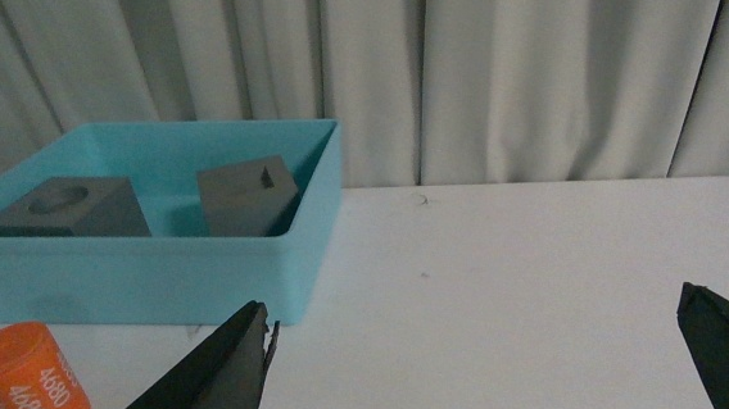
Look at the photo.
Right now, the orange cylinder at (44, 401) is 37.1cm from the gripper tips.
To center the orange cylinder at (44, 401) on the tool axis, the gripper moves 25.6cm to the left and 22.5cm down.
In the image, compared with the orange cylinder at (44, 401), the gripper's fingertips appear higher.
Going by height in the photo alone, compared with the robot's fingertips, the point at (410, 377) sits lower.
